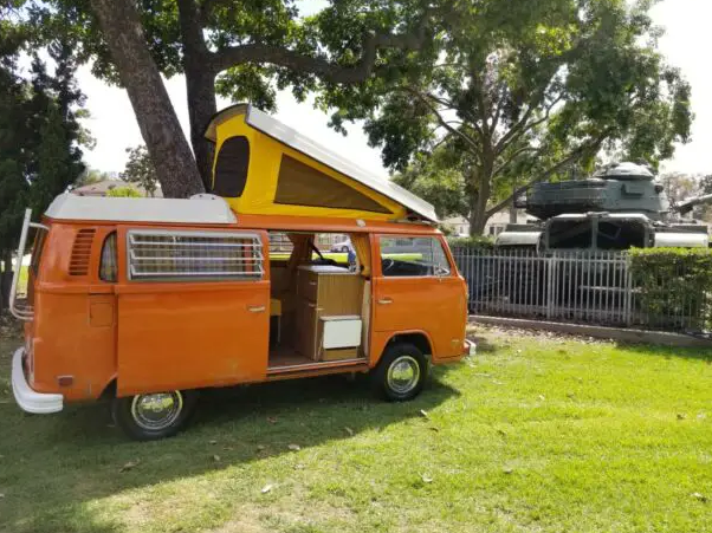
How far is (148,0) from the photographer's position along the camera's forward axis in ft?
40.8

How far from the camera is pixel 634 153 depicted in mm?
17512

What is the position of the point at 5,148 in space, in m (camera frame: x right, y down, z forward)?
(-6.58, -2.22, 10.80)

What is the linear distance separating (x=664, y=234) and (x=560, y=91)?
6653 mm

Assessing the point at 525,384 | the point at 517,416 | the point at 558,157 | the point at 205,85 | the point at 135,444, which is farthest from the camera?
the point at 558,157

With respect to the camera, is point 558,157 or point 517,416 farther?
point 558,157

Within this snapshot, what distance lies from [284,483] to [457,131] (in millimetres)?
18210

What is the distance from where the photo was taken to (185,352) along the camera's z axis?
17.0 ft

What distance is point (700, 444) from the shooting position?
5314 millimetres

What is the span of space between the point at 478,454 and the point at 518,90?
1634cm

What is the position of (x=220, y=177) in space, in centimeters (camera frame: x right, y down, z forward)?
(-147, -96, 626)

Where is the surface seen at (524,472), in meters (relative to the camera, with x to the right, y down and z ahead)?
(1.37, 1.67, 4.68)

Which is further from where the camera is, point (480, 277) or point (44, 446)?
point (480, 277)

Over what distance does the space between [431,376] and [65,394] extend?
14.9 ft

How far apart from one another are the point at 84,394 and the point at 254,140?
2819 millimetres

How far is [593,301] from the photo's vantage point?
11.4 meters

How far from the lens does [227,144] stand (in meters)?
6.28

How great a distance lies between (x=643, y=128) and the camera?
16637 mm

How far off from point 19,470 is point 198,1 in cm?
1098

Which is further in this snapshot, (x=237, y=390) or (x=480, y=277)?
(x=480, y=277)

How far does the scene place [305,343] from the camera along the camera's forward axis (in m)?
6.58

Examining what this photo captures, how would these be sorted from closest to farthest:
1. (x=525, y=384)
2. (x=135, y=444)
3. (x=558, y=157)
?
(x=135, y=444) < (x=525, y=384) < (x=558, y=157)

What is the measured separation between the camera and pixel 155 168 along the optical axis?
945cm
